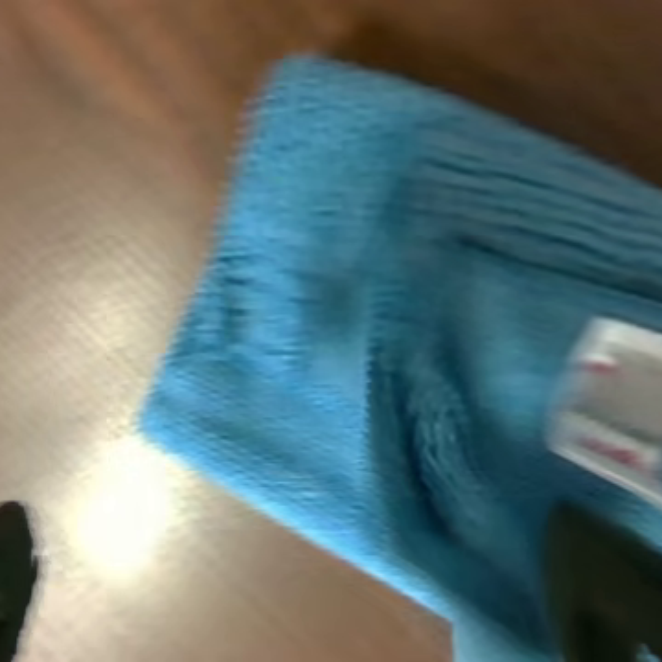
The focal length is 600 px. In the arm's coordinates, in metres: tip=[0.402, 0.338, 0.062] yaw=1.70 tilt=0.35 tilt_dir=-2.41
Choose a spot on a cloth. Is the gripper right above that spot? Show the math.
Cloth: pixel (436, 239)
Spot straight below the gripper: (321, 445)
Error right in the picture ≈ 0.025 m
Error up in the picture ≈ 0.049 m
Picture right, in the arm's axes = (cos(yaw), sin(yaw)) = (cos(1.70), sin(1.70)) = (-0.129, 0.992)
Picture up, in the arm's axes = (-sin(yaw), cos(yaw)) = (-0.992, -0.129)
Move = error right × picture right + error up × picture up = 0.025 × (-0.129, 0.992) + 0.049 × (-0.992, -0.129) = (-0.052, 0.018) m
Target = tip + move = (0.402, 0.338) + (-0.052, 0.018) = (0.350, 0.356) m
Length of the move = √((-0.052)² + 0.018²) = 0.055 m
Lined up (within 0.02 m)? 0.055 ≥ 0.02, so no
